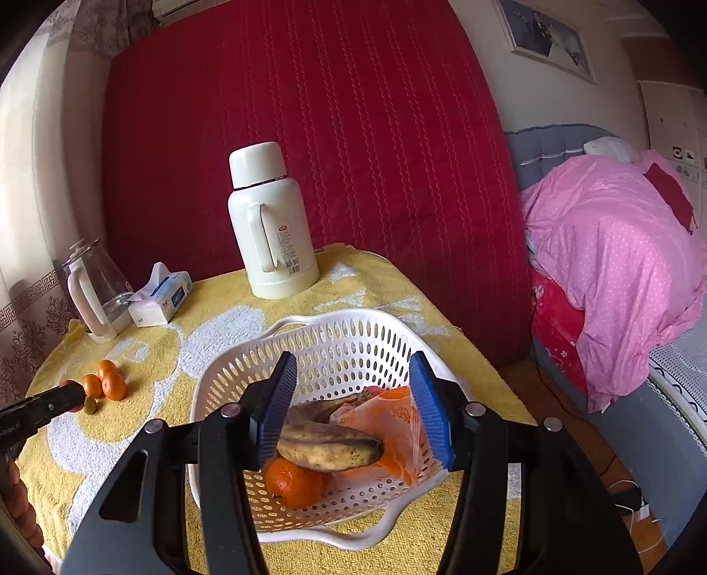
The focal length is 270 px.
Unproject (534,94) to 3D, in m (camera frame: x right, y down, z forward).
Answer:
(1.152, -1.221, 1.060)

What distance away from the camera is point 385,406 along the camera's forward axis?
0.16 meters

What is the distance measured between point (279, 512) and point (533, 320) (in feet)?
4.01

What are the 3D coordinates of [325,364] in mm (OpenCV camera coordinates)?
(-22, 66, 238)

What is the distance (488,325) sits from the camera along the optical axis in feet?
3.35

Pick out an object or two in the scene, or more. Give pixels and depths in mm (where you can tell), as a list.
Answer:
- orange bag [389, 424]: 149 mm
- basket [335, 332]: 237 mm
- pink quilt [619, 265]
- dark banana [329, 445]: 122 mm

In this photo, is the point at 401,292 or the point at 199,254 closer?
the point at 401,292

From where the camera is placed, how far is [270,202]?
372 millimetres

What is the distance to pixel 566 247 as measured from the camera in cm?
80.3

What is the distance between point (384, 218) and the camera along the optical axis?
3.026 ft

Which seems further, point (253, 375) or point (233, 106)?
point (233, 106)

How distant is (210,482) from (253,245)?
38.6 cm

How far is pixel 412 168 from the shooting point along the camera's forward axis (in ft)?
2.93

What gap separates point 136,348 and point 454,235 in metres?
0.99

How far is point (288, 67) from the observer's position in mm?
768

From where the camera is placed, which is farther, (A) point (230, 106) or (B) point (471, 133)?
(B) point (471, 133)

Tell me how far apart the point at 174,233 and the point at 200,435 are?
1.07 m

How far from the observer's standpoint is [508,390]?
0.21 meters
